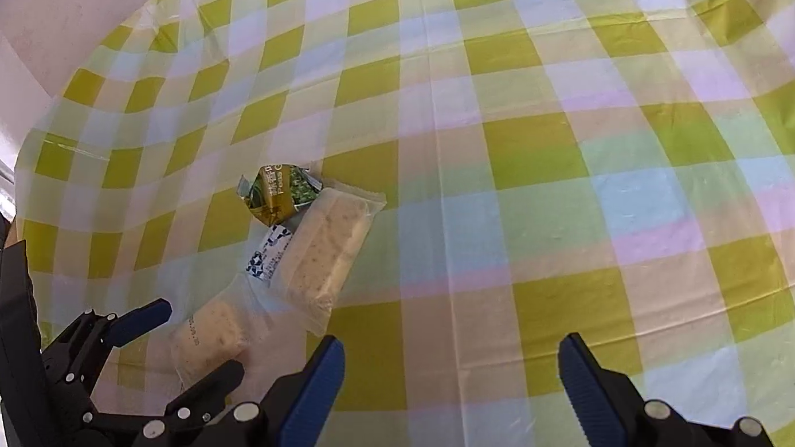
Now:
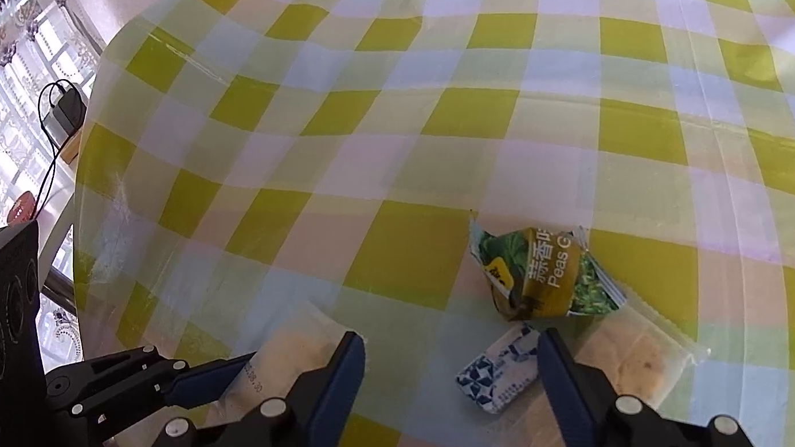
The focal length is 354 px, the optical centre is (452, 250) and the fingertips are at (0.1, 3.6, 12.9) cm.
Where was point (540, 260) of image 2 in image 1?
[272, 183]
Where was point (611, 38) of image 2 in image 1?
[357, 20]
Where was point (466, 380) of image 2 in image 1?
[249, 267]
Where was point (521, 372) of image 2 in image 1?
[275, 250]
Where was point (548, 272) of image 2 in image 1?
[277, 187]
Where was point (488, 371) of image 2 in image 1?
[258, 257]
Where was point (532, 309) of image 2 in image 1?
[277, 213]
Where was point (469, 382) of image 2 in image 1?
[250, 267]
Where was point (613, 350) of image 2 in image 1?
[321, 215]
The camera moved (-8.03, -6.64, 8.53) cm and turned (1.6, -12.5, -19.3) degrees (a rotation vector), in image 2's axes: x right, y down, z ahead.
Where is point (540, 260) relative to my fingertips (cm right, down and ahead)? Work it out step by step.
In image 1: (272, 183)
Lens distortion: too large to triangulate
Estimated depth ≈ 12.1 cm
Right of the camera = (x - centre x) · depth / focal length = (540 - 452) · 12.1 / 354 = 3.0 cm
Down from the camera = (y - centre y) · depth / focal length = (260 - 250) · 12.1 / 354 = 0.3 cm
Offset = (right, down, depth) - fingertips = (3.0, 0.3, 12.1) - (0.1, 3.6, 12.9) = (2.9, -3.3, -0.8) cm
Is that point where the fingertips would close? no
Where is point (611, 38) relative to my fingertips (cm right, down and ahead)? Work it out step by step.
In image 1: (357, 20)
Lens distortion: too large to triangulate
Estimated depth ≈ 23.1 cm
Right of the camera ≈ 13.1 cm
Down from the camera ≈ -17.5 cm
Offset = (right, down, depth) - fingertips = (13.1, -17.5, 23.1) - (0.1, 3.6, 12.9) = (13.0, -21.1, 10.2) cm
Is that point where the fingertips would close? no
